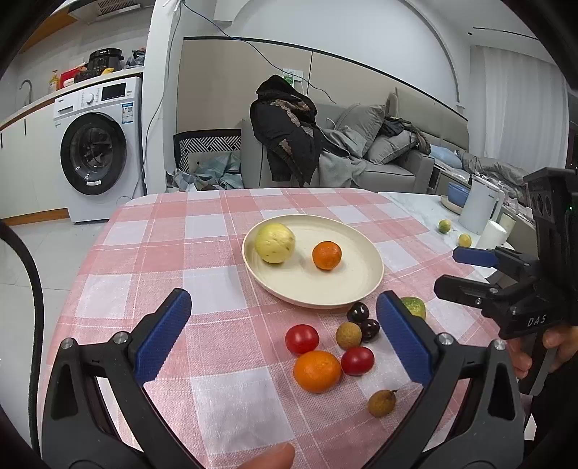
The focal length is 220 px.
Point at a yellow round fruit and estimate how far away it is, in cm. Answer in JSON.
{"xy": [275, 242], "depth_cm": 27.6}
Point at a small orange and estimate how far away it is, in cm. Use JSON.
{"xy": [326, 255], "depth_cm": 28.0}
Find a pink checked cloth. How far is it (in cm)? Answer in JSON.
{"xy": [202, 253], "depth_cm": 30.3}
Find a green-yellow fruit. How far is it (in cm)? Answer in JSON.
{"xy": [414, 306], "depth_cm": 19.3}
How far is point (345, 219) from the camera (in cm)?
43.8
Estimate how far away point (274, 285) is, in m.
0.26
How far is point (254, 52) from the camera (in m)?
1.26
